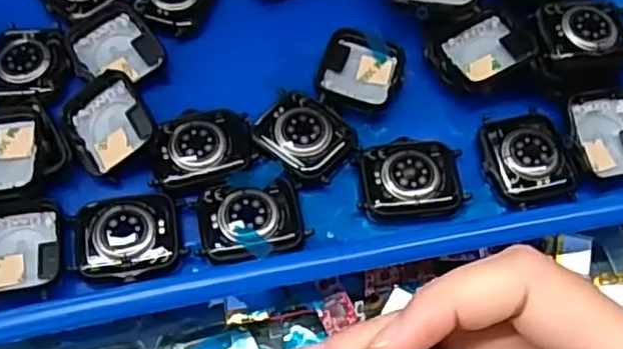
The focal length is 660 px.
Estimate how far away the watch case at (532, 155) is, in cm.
29.4
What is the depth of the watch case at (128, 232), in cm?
27.0
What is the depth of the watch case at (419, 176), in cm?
28.8
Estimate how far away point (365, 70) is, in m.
0.307
